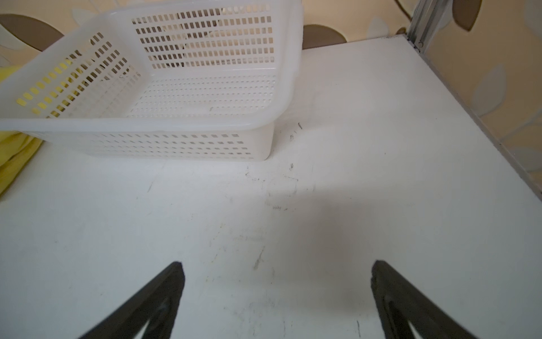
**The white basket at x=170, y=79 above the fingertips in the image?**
Yes.

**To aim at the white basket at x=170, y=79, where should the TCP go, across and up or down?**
The offset is 8.7 inches to the left and 2.5 inches up.

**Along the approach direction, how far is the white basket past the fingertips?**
14.6 inches ahead.

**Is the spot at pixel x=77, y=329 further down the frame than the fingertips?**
Yes.

